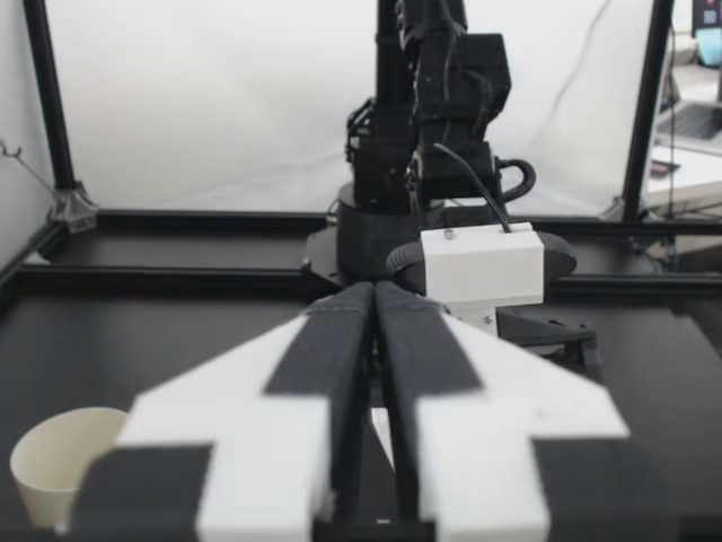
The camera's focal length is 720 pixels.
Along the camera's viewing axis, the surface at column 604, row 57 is 86.3 cm out.
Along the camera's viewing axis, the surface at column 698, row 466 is 52.1 cm out.
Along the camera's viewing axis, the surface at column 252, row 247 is 79.0 cm out.
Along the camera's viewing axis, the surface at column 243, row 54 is 82.3 cm out.
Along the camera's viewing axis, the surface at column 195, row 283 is 73.3 cm out.
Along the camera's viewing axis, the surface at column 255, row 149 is 87.8 cm out.
